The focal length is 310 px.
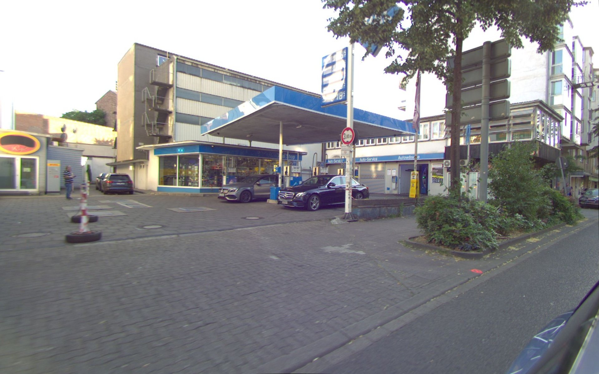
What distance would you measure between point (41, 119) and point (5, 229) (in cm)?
5855

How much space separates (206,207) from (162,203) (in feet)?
9.09

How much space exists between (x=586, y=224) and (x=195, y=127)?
26224 mm

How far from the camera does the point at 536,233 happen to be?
886 cm

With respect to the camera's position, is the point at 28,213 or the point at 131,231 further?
the point at 28,213

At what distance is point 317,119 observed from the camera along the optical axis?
15.4 meters

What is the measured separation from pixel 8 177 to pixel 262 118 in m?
15.8

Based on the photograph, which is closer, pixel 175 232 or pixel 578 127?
pixel 175 232

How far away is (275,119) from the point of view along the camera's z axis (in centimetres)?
1574

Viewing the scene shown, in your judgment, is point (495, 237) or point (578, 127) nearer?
point (495, 237)

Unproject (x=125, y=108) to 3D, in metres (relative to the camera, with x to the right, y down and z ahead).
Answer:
(-17.30, -7.32, 31.59)

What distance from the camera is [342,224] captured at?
9.75 metres

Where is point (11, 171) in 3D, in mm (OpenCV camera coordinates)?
(-16795, -652, 18329)

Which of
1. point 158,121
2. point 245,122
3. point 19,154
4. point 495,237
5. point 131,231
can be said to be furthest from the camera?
point 158,121

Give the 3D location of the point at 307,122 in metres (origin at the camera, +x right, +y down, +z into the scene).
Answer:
(0.61, -3.13, 16.58)

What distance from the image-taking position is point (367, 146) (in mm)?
33545

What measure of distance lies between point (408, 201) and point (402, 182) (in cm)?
2075

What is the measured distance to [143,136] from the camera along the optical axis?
2981 centimetres

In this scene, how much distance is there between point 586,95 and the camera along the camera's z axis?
37.0 meters

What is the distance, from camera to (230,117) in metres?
16.1

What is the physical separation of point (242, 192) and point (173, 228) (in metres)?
7.55

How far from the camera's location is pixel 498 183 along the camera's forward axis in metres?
9.93

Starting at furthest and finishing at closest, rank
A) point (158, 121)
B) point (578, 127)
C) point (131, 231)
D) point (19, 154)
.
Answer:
point (578, 127) → point (158, 121) → point (19, 154) → point (131, 231)
